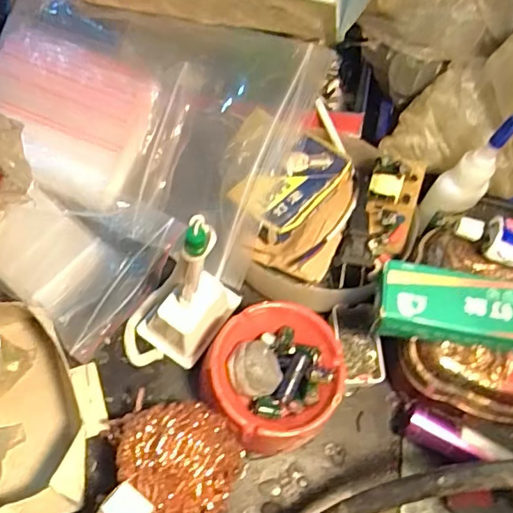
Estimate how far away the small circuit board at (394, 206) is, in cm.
38.1
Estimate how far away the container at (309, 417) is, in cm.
32.9
